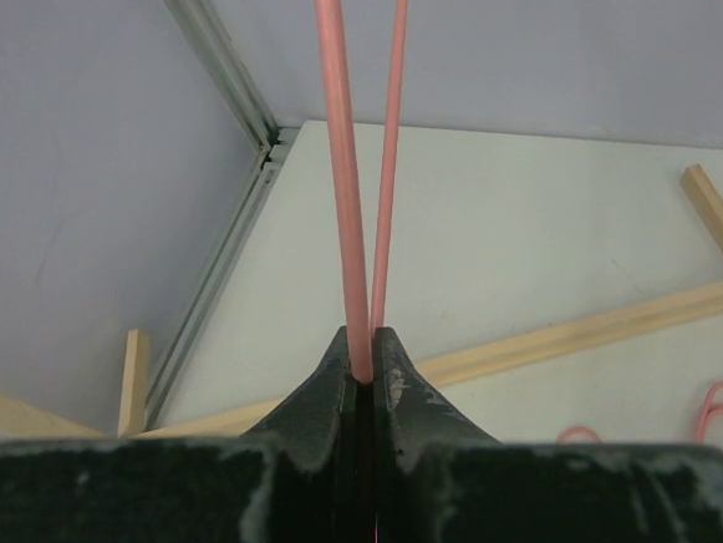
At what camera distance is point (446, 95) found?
0.590 meters

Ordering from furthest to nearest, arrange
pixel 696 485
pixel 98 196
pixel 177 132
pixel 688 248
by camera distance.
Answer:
pixel 177 132 → pixel 98 196 → pixel 688 248 → pixel 696 485

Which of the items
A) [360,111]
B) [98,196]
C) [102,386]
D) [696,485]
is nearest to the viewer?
[696,485]

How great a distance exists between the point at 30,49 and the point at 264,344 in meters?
0.328

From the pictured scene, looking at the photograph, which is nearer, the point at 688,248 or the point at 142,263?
the point at 688,248

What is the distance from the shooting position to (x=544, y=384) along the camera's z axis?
46.1 cm

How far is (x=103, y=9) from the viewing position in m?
0.496

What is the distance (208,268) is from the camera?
66.0cm

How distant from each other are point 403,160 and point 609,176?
223 millimetres

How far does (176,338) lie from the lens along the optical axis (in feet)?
2.038

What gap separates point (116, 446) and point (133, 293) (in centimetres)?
59.6

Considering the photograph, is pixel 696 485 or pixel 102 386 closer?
pixel 696 485

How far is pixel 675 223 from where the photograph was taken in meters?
0.501

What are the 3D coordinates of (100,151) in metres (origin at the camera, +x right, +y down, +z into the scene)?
(-0.249, -0.115, 0.517)

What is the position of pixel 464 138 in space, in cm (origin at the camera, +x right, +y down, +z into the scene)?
(11.9, -15.3, 61.7)

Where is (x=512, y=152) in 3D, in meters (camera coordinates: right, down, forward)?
(0.167, -0.132, 0.590)

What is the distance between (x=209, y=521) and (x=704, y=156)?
2.043 ft

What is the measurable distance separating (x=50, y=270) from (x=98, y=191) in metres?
0.088

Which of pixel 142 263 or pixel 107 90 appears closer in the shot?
pixel 107 90

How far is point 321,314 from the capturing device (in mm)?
554

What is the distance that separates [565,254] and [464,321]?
0.119 m

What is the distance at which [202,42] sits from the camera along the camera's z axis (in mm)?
603

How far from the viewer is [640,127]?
1.767 feet
